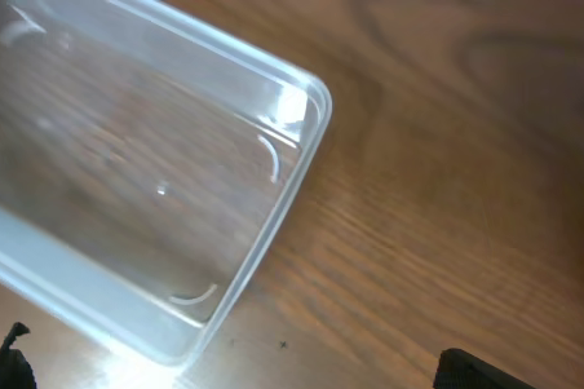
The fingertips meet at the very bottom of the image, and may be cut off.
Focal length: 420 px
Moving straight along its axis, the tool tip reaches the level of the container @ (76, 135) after two hundred eighty-one millimetres.
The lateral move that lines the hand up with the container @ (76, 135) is one hundred thirty-one millimetres to the left.
